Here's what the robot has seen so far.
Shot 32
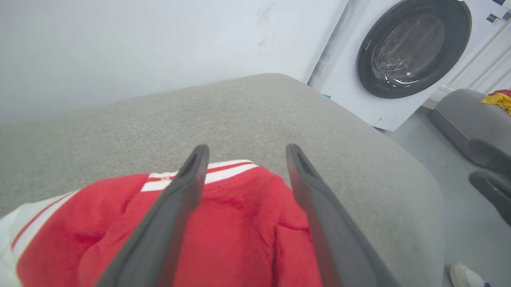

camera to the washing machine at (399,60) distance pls 42.0 inches
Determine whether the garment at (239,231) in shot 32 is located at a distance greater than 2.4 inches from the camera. yep
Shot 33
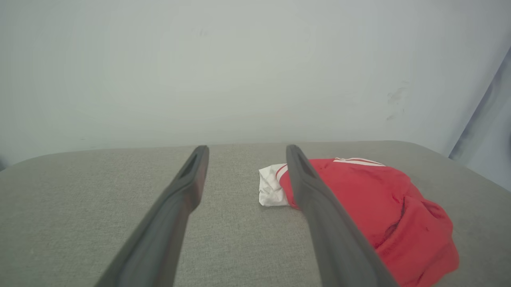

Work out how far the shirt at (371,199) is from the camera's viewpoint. 9.8 inches
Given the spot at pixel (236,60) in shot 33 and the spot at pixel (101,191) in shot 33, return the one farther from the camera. the spot at pixel (236,60) in shot 33
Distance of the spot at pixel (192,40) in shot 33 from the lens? 21.0 inches
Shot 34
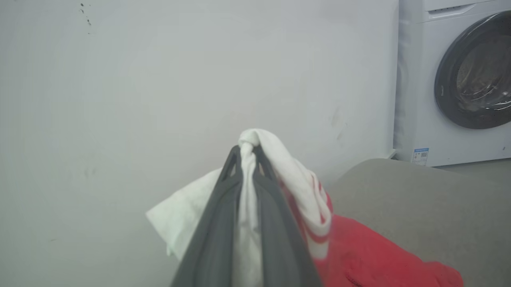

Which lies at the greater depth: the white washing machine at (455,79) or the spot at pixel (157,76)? the white washing machine at (455,79)
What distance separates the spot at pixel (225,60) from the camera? 17.9 inches
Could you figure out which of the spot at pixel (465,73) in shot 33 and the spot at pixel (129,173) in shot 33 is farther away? the spot at pixel (465,73) in shot 33
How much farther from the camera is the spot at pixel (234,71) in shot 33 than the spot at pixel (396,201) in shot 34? 5.5 inches
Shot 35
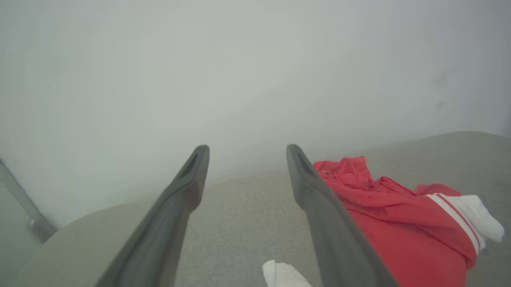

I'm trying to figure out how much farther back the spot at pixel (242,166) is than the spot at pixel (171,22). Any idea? 6.6 inches
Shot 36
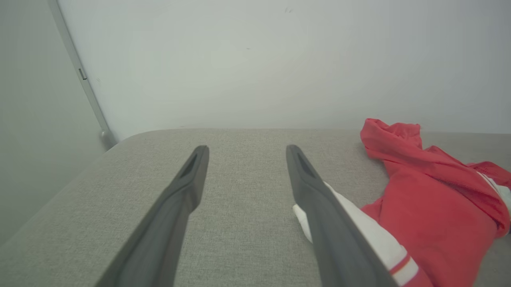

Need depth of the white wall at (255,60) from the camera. 22.3 inches
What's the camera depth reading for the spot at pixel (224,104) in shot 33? 24.7 inches
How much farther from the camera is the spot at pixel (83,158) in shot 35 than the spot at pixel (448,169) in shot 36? 11.6 inches
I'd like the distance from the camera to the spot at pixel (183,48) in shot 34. 16.0 inches
